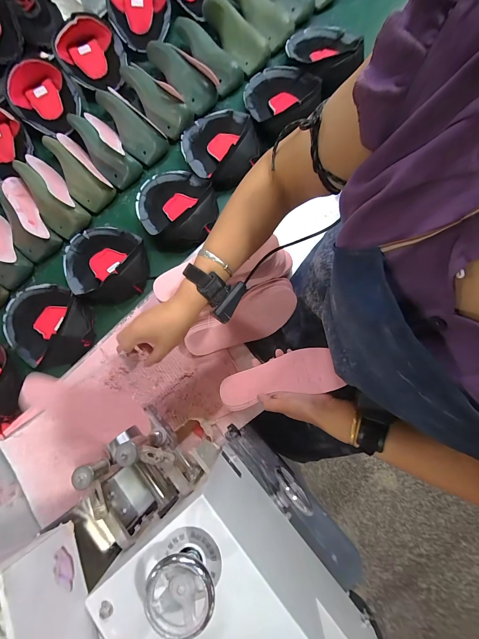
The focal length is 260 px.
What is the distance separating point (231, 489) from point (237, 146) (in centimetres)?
72.2

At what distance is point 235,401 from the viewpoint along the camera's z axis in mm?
486

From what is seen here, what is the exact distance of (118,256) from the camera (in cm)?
66.0

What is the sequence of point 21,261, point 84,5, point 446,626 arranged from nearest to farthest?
point 21,261
point 84,5
point 446,626

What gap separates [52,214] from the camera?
0.675m

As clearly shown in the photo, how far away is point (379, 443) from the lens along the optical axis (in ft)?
1.256

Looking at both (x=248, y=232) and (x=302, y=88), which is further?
(x=302, y=88)

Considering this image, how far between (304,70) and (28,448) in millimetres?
1109

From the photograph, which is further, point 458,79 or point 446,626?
point 446,626

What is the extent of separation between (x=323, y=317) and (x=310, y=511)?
0.349 metres

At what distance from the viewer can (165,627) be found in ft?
0.790

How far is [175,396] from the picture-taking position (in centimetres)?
58.4

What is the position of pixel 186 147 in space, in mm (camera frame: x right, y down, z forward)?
(-140, -458, 704)

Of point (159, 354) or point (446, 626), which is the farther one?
point (446, 626)

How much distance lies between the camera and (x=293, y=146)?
0.323 m

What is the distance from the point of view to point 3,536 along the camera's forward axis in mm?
481

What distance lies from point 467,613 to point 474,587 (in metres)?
0.092

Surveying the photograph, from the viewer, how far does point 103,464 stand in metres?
0.384

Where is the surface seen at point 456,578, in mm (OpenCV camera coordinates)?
(836, 999, 1021)

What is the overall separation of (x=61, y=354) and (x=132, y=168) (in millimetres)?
505

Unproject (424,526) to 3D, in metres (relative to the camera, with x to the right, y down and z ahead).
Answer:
(0.747, 0.833, 1.067)

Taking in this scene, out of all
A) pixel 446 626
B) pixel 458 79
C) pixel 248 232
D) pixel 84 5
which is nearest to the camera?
pixel 458 79

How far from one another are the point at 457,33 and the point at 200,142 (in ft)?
2.233
